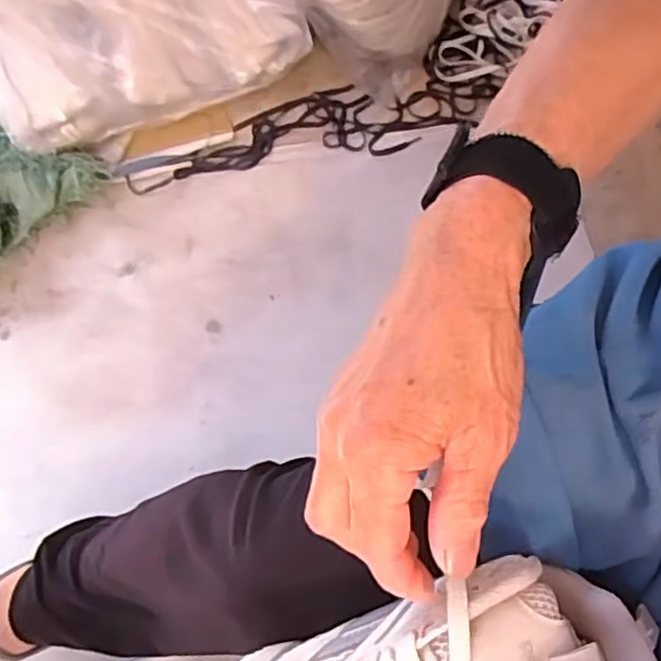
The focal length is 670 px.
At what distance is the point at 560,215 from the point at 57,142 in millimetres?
870

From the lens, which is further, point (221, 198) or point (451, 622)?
point (221, 198)

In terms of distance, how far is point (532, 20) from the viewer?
97.5cm

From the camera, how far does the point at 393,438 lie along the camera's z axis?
227mm

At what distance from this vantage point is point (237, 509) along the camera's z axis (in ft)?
1.231

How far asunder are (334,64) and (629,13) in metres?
0.808

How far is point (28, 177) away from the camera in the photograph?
3.073 feet

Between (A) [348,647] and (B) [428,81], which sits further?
(B) [428,81]

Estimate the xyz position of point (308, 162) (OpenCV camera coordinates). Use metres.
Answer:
(-0.018, -0.225, 0.974)

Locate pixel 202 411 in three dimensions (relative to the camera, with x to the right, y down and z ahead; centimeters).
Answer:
(-13.2, 9.6, 78.9)

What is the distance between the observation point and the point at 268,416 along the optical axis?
78.0 cm

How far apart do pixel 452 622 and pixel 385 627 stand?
0.115ft

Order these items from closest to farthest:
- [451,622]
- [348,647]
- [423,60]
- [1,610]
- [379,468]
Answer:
1. [379,468]
2. [451,622]
3. [348,647]
4. [1,610]
5. [423,60]

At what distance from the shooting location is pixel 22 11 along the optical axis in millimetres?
953

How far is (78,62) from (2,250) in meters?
0.251

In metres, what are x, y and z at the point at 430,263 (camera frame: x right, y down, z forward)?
(0.038, -0.023, 0.243)

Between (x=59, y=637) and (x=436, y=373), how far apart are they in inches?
21.42

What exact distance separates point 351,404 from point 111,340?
69.4 centimetres

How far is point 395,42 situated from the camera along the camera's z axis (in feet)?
3.159

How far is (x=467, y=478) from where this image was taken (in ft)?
0.769

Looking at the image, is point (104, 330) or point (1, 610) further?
point (104, 330)

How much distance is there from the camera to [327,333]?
2.707 feet

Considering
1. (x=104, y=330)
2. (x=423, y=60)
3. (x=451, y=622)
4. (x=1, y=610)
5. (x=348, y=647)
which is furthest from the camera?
(x=423, y=60)
